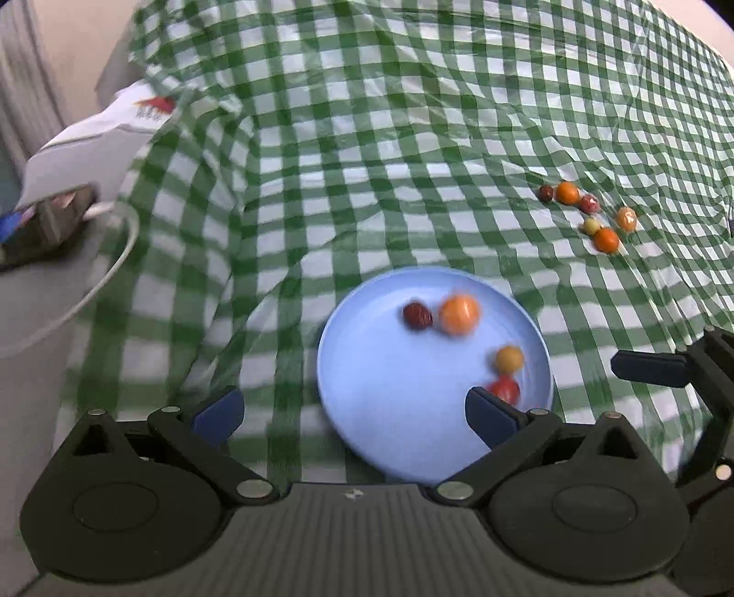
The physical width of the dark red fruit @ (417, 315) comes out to 27 mm.
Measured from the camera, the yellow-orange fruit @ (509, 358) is 267 mm away.
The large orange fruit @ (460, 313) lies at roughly 288 mm from the camera.
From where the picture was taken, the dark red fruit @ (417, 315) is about 303 mm away.
